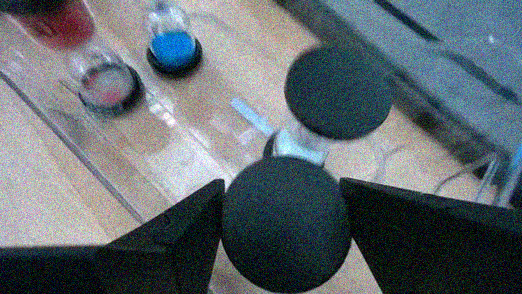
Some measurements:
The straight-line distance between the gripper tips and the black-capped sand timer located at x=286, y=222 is 27 millimetres.
